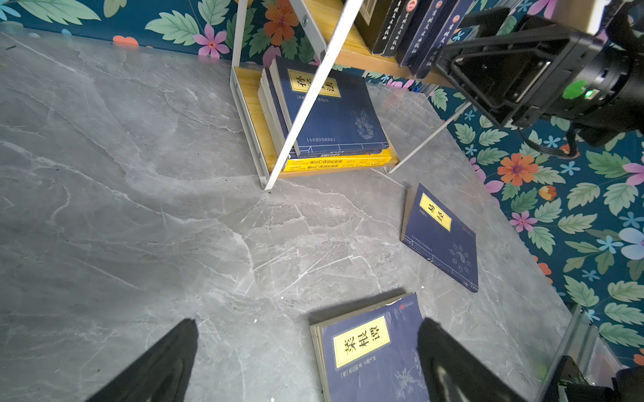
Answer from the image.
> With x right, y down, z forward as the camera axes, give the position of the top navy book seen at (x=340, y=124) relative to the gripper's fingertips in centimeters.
(4.8, -16.1, 24.3)
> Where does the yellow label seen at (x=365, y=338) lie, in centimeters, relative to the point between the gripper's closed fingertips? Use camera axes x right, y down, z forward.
(7.5, 11.4, 19.9)
